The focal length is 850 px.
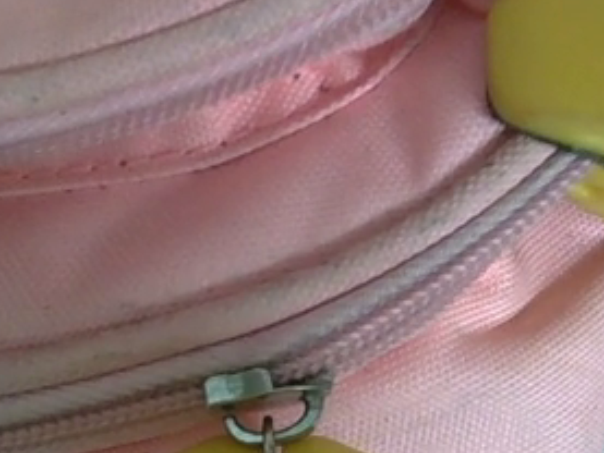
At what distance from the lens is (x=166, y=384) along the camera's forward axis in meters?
0.096

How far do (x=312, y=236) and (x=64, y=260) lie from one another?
2.9 cm

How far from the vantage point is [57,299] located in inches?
3.87

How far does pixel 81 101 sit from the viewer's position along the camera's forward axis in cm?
9.1

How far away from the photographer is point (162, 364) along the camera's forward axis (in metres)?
0.096

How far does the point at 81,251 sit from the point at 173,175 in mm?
14

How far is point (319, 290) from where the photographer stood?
3.80 inches

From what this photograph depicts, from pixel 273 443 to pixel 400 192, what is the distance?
32 millimetres

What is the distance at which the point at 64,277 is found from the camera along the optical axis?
3.89 inches

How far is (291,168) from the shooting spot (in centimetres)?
10.3

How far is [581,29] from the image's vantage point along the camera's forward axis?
8.6cm

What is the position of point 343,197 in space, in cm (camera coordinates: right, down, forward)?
(0.5, -0.4, 10.1)

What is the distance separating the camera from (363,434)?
108mm

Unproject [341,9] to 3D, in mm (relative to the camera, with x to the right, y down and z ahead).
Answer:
(4, -24, 91)

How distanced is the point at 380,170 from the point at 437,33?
2.1cm

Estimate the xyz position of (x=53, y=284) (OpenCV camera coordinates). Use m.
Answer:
(-0.029, 0.007, 0.099)
